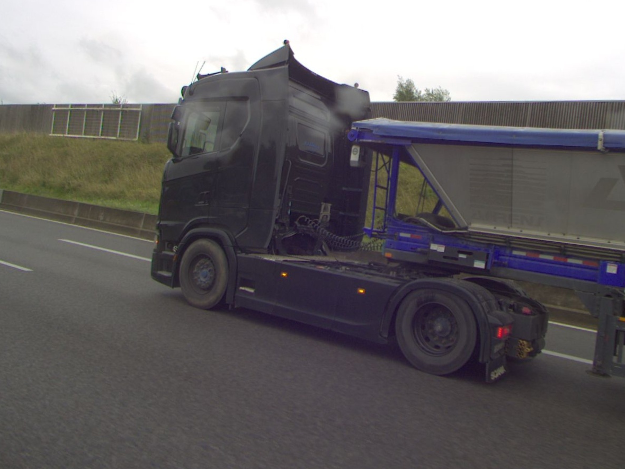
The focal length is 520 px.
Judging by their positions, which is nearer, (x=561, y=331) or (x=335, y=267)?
(x=561, y=331)

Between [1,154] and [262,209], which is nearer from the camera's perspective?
[262,209]

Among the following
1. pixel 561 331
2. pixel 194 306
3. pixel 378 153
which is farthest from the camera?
pixel 378 153

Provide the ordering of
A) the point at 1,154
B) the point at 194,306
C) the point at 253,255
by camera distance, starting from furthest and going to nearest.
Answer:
the point at 1,154
the point at 194,306
the point at 253,255

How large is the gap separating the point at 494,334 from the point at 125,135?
1367 inches

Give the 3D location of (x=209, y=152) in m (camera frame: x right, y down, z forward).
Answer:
(-1.52, -1.17, 7.89)

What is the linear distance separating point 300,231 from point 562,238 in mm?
3240

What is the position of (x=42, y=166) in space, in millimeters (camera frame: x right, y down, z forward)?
(-16968, -4153, 34232)

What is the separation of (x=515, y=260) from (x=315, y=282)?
2471 mm

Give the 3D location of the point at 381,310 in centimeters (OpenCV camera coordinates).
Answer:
(84, 89, 626)

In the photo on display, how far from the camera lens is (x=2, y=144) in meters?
40.2

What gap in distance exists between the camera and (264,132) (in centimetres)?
752

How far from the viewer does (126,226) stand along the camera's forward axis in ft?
71.3

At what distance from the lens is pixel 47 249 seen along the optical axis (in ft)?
42.3

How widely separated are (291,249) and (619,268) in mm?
3915

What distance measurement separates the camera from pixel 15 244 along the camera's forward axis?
13.3 m

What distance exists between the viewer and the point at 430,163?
6.50 metres

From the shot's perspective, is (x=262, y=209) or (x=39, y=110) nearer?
(x=262, y=209)

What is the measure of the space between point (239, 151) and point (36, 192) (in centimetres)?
2641

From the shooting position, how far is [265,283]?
7.28 metres

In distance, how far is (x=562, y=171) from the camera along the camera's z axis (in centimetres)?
534

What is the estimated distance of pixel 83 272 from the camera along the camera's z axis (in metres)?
10.1

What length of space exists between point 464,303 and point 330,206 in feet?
8.19
